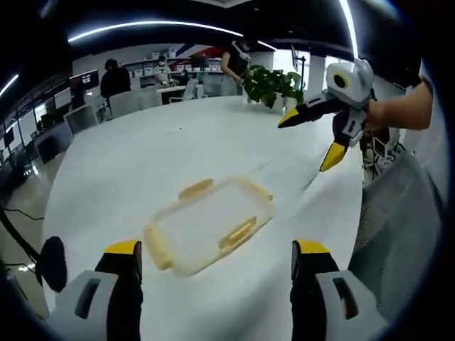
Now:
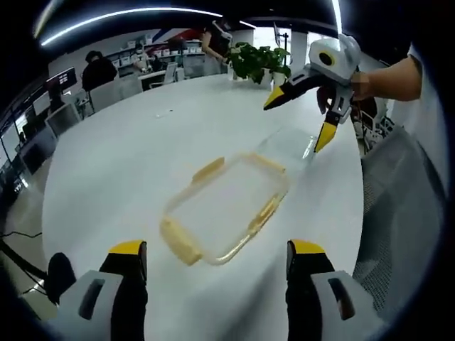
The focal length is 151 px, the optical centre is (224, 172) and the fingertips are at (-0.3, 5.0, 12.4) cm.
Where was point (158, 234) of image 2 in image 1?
[142, 237]
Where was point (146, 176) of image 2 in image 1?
[144, 186]
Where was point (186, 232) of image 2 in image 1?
[165, 241]
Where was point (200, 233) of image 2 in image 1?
[177, 244]
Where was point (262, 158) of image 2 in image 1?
[253, 184]
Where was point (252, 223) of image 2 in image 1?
[223, 243]
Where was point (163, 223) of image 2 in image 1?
[147, 230]
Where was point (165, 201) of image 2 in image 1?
[153, 211]
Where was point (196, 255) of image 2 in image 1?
[166, 262]
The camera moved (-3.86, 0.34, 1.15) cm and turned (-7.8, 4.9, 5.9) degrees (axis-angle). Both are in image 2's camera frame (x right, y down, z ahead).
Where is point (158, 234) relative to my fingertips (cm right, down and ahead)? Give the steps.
Same point in image 1: (142, 237)
Lens distortion: too large to triangulate
Depth ≈ 16.5 cm
Right of the camera ≈ -8.3 cm
Down from the camera ≈ 7.7 cm
Offset = (right, down, depth) - fingertips = (-8.3, 7.7, 16.5) - (-0.3, 5.0, 12.4) = (-8.0, 2.7, 4.1) cm
Between the fingers? no
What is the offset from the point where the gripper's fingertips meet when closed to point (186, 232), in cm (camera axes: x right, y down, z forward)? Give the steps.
Same point in image 1: (165, 241)
Lens distortion: too large to triangulate
Depth ≈ 16.9 cm
Right of the camera ≈ -4.6 cm
Down from the camera ≈ 7.3 cm
Offset = (right, down, depth) - fingertips = (-4.6, 7.3, 16.9) - (-0.3, 5.0, 12.4) = (-4.3, 2.3, 4.5) cm
Between the fingers? no
